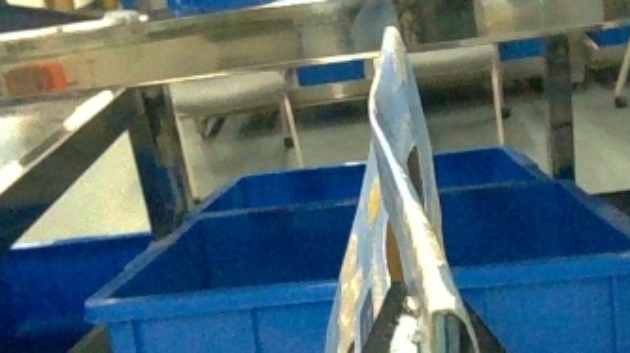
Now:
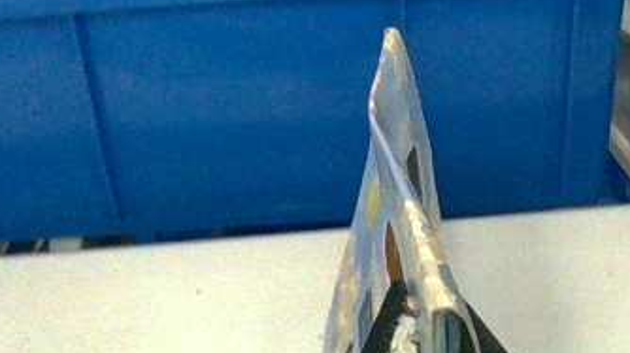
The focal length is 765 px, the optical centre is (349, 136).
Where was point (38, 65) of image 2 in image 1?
[221, 345]
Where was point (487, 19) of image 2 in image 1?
[550, 304]
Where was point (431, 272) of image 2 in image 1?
on the gripper
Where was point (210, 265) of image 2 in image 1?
out of view
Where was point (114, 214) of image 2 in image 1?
out of view
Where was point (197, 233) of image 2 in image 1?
out of view
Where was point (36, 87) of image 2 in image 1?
out of view
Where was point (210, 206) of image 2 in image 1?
out of view
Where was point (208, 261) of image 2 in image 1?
out of view
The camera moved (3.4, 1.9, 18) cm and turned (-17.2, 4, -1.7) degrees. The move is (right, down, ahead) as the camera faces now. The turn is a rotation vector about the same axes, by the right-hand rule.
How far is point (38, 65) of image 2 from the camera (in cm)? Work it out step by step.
Same point in image 1: (221, 345)
Lens distortion: small
Corrected for the turn = (221, 345) rotated by (17.2, -4, 1.7) degrees = (168, 107)
Parallax in x = 168 − 38 = 130 px
Pixels from centre = 168 − 349 = -181 px
Depth = (focal length × move right − pixels from centre × move ahead) ÷ parallax = (765 × 3.4 − (-181) × 18) ÷ 130 = (2601 − (-3258)) ÷ 130 = 5859 ÷ 130 = 45.1 cm
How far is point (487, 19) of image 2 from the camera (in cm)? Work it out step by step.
Same point in image 1: (550, 304)
Lens distortion: small
Corrected for the turn = (550, 304) rotated by (17.2, -4, 1.7) degrees = (488, 76)
Parallax in y = 76 − 19 = 57 px
Pixels from centre = 76 − 136 = -60 px
Depth = (focal length × move down − pixels from centre × move ahead) ÷ parallax = (765 × 1.9 − (-60) × 18) ÷ 57 = (1453.5 − (-1080)) ÷ 57 = 2533.5 ÷ 57 = 44.4 cm
